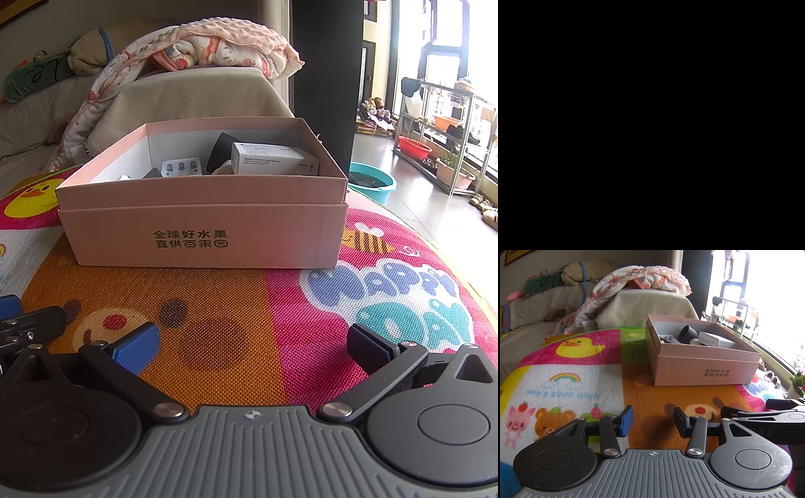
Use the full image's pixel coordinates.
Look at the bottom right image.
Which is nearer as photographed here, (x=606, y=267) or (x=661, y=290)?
(x=661, y=290)

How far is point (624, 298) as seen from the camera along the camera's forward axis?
39.4 cm

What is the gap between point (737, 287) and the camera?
197.3cm

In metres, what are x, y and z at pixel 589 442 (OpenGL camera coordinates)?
(-0.063, -0.066, -0.121)

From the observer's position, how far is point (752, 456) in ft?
0.16

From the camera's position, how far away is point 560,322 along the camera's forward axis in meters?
0.57

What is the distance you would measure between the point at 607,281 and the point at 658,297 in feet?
0.72

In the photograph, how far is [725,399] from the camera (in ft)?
0.65

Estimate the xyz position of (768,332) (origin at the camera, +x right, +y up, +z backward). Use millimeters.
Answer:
(1817, 680, -1627)

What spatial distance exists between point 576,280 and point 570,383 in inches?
38.06

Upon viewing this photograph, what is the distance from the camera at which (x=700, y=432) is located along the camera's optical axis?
76mm

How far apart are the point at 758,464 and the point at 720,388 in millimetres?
188

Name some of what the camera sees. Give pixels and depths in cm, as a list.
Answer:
- blanket (633, 278): 39.2 cm
- white carton (715, 340): 25.2 cm
- pink cardboard box (706, 368): 20.1 cm

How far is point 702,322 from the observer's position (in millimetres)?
349

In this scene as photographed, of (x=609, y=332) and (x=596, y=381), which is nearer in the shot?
(x=596, y=381)

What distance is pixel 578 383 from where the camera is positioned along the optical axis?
0.19 m

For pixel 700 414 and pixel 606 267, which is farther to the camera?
pixel 606 267

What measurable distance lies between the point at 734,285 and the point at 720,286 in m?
0.48
